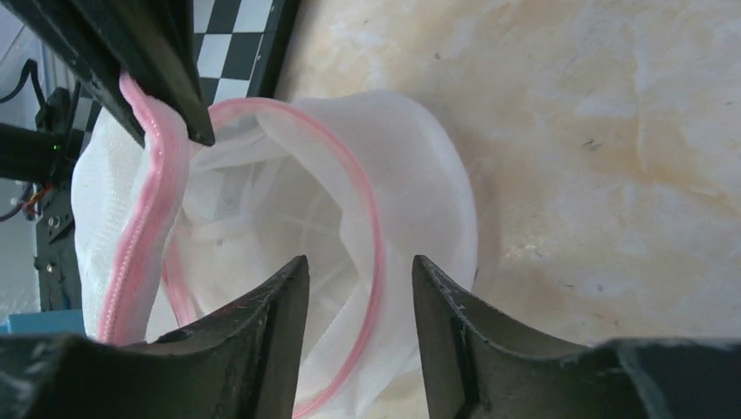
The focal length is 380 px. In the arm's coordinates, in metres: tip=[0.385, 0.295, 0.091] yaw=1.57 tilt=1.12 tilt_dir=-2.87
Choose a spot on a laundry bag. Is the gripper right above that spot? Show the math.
Laundry bag: at (382, 211)
Where the gripper would land: (405, 268)
Error right in the picture ~ -0.009 m
Error up in the picture ~ 0.028 m
Picture right, in the arm's axes = (cos(yaw), sin(yaw)) = (cos(1.57), sin(1.57)) = (0.001, 1.000)
Picture up, in the arm's axes = (-sin(yaw), cos(yaw)) = (-1.000, 0.001)
Move = error right * picture right + error up * picture up = -0.009 * (0.001, 1.000) + 0.028 * (-1.000, 0.001) = (-0.028, -0.009) m
Target = tip + move = (0.385, 0.295) + (-0.028, -0.009) = (0.357, 0.286) m
Length of the move = sqrt((-0.028)**2 + (-0.009)**2) = 0.029 m
Lined up (within 0.02 m)? 0.029 >= 0.02, so no
